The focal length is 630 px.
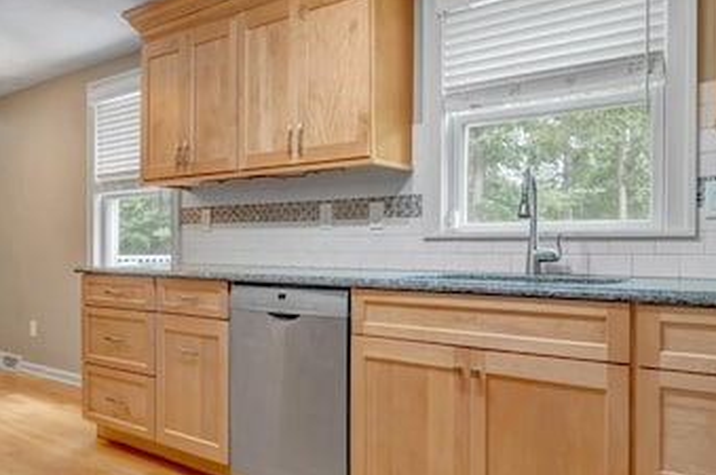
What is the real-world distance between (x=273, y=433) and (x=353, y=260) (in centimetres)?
89

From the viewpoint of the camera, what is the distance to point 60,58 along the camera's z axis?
14.9 feet

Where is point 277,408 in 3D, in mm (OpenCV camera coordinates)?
(-303, 665, 2465)

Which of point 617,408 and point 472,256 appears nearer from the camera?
point 617,408

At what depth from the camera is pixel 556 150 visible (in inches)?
95.5

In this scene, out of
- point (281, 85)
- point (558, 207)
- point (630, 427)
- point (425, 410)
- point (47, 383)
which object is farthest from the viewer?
point (47, 383)

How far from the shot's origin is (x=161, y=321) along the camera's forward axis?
9.84 feet

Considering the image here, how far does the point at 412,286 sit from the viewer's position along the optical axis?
204 cm

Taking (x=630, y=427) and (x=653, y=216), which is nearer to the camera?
(x=630, y=427)

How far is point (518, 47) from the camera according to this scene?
8.11ft

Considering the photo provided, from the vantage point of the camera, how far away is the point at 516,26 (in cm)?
248

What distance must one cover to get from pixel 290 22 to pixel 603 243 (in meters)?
1.65

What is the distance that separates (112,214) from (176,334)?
202 centimetres

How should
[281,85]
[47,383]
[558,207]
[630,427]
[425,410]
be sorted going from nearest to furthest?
[630,427], [425,410], [558,207], [281,85], [47,383]

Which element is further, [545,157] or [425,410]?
[545,157]

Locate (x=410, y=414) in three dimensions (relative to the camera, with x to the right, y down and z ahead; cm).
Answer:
(18, 58, 206)

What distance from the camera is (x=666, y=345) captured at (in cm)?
155

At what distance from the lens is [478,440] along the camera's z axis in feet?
6.20

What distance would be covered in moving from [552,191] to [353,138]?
83 centimetres

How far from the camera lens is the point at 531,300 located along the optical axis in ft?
5.89

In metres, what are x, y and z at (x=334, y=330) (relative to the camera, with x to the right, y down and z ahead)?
(-0.08, 0.34, 2.29)

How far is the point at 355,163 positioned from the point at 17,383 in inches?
142

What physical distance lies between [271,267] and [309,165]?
0.80 meters
